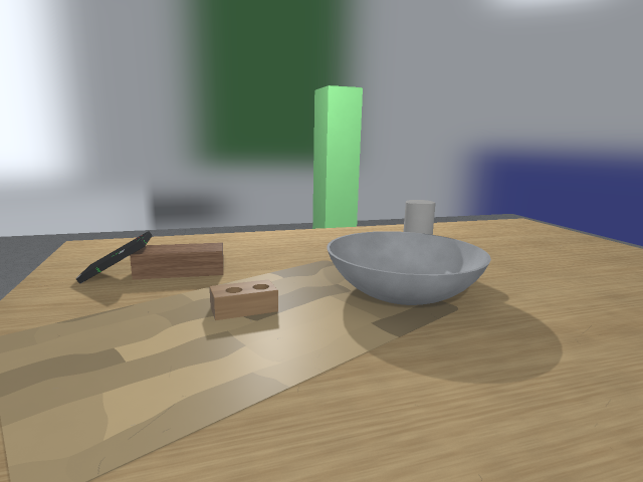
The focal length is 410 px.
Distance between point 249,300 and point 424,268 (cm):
23.0
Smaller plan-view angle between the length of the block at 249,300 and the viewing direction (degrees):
67
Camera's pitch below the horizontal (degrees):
14
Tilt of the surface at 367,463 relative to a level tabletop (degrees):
0
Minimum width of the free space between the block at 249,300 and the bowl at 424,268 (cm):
6.7
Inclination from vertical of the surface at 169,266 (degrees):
0
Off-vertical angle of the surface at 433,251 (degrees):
34
